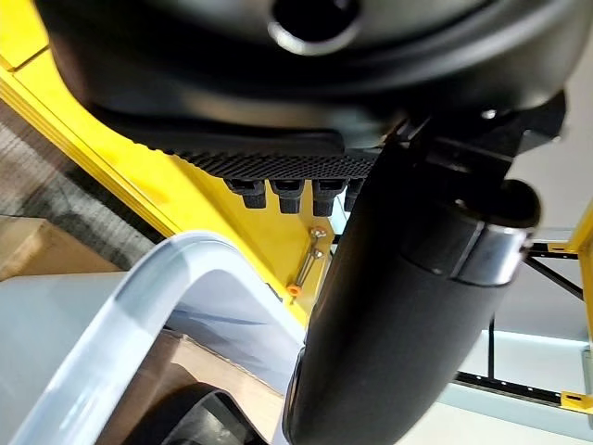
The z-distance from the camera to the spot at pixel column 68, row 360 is 5.6 inches.
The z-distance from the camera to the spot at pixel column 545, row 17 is 1.5 inches.
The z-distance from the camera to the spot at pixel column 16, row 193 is 18.5 inches.
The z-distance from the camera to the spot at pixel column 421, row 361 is 2.5 inches.
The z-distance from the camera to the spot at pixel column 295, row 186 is 5.5 inches.
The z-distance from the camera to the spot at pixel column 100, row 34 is 1.6 inches.
